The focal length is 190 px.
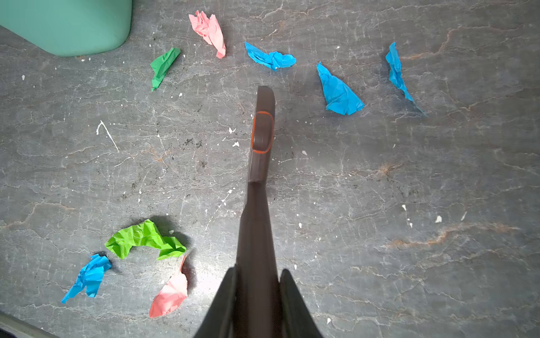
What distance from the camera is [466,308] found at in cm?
25.0

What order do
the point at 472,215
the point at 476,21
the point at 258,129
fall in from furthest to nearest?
the point at 476,21 → the point at 472,215 → the point at 258,129

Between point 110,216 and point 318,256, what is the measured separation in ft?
1.123

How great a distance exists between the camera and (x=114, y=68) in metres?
0.355

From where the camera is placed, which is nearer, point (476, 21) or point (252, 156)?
point (252, 156)

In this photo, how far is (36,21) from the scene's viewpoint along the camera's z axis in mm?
284

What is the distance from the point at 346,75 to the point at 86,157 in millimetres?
468

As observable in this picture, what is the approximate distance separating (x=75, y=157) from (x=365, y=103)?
50.5 cm

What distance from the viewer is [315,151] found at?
0.298 m

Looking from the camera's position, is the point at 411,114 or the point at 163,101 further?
the point at 163,101

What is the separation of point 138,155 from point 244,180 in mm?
190

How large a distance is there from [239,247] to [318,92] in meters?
0.283

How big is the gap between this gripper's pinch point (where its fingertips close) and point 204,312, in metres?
0.255

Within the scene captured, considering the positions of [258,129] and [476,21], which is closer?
[258,129]

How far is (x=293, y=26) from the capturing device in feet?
1.079

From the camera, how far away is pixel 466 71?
290 mm

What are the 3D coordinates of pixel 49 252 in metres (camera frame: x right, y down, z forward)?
(-0.357, 0.133, 0.323)

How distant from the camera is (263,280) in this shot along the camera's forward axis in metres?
0.080

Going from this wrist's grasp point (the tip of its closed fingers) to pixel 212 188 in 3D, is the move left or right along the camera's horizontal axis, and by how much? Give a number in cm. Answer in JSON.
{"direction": "left", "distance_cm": 7.3}

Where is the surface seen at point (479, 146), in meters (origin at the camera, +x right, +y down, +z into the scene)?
(0.322, -0.031, 0.274)

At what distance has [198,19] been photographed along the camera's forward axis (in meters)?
0.328

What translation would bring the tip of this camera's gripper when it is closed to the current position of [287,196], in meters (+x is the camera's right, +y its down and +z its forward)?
(0.046, -0.011, 0.198)

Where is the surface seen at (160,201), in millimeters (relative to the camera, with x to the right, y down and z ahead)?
(-162, 49, 313)

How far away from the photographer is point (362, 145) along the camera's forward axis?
0.291 metres

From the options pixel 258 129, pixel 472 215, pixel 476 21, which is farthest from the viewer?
pixel 476 21

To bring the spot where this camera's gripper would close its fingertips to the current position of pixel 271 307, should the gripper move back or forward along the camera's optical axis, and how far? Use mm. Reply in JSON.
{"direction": "back", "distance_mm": 23}

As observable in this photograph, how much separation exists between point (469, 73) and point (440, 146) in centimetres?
11.8
